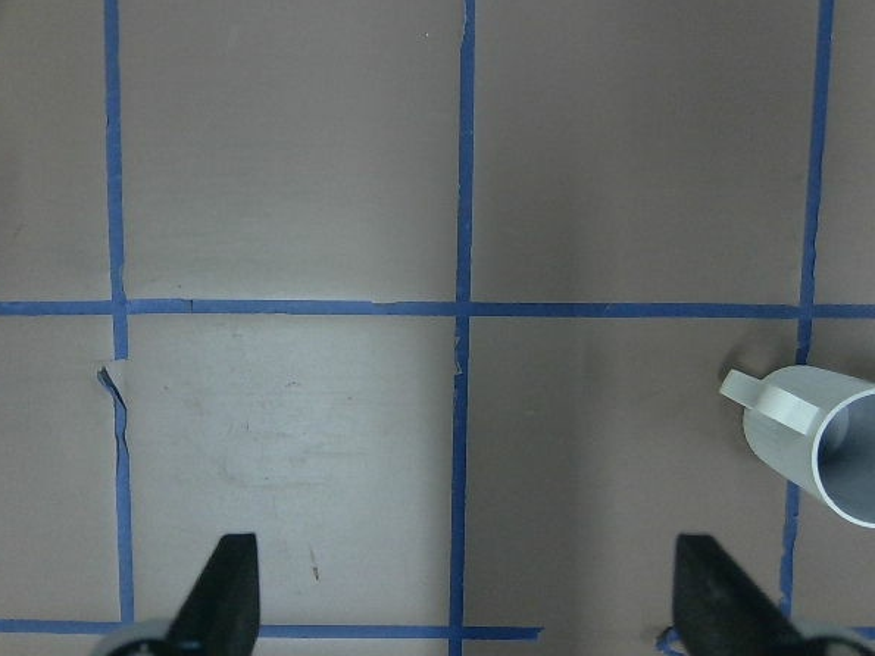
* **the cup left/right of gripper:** right
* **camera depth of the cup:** 15.7 inches
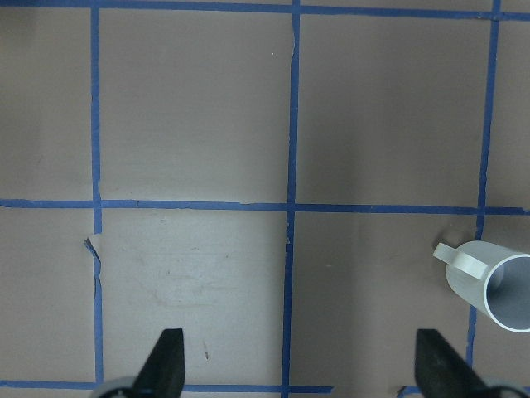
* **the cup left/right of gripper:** right
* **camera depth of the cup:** 15.6 inches
